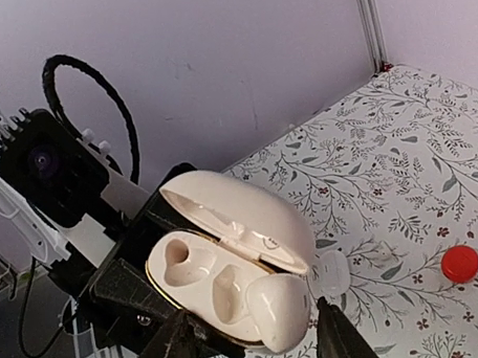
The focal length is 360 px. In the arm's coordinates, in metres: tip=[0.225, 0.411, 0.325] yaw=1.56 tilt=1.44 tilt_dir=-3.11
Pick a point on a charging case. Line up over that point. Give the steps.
Charging case: pixel (217, 272)
Spot straight below the gripper: (254, 322)
Offset right in the picture: about -0.005 m
Offset up in the picture: about 0.010 m
Picture right, in the arm's axes = (cos(yaw), sin(yaw)) = (cos(1.56), sin(1.56)) = (0.011, 1.000)
Picture up, in the arm's axes = (-sin(yaw), cos(yaw)) = (-1.000, 0.011)
Move = offset right * picture right + offset up * picture up = -0.005 * (0.011, 1.000) + 0.010 * (-1.000, 0.011) = (-0.010, -0.005) m
Target = tip + move = (0.225, 0.411) + (-0.010, -0.005) = (0.215, 0.406) m
Distance to move = sqrt((-0.010)^2 + (-0.005)^2) = 0.011 m
Lined up already (within 0.02 m)? 0.011 < 0.02, so yes
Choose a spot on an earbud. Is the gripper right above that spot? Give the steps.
Earbud: pixel (277, 298)
Spot straight below the gripper: (254, 322)
Offset right in the picture: about 0.014 m
Offset up in the picture: about -0.009 m, ignoring height (the point only appears above the landing spot because of the viewpoint)
Picture right, in the arm's axes = (cos(yaw), sin(yaw)) = (cos(1.56), sin(1.56)) = (0.011, 1.000)
Picture up, in the arm's axes = (-sin(yaw), cos(yaw)) = (-1.000, 0.011)
Move = offset right * picture right + offset up * picture up = 0.014 * (0.011, 1.000) + (-0.009) * (-1.000, 0.011) = (0.009, 0.014) m
Target = tip + move = (0.225, 0.411) + (0.009, 0.014) = (0.234, 0.425) m
Distance to move = sqrt(0.009^2 + 0.014^2) = 0.017 m
Lined up (within 0.02 m)? 0.017 < 0.02, so yes
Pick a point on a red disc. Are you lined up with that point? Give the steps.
Red disc: pixel (461, 258)
Spot straight below the gripper: (254, 322)
Offset right in the picture: about 0.161 m
Offset up in the picture: about 0.176 m
Picture right, in the arm's axes = (cos(yaw), sin(yaw)) = (cos(1.56), sin(1.56)) = (0.011, 1.000)
Picture up, in the arm's axes = (-sin(yaw), cos(yaw)) = (-1.000, 0.011)
Move = offset right * picture right + offset up * picture up = 0.161 * (0.011, 1.000) + 0.176 * (-1.000, 0.011) = (-0.174, 0.163) m
Target = tip + move = (0.225, 0.411) + (-0.174, 0.163) = (0.051, 0.574) m
Distance to move = sqrt((-0.174)^2 + 0.163^2) = 0.238 m
Lined up (within 0.02 m)? 0.238 >= 0.02, so no
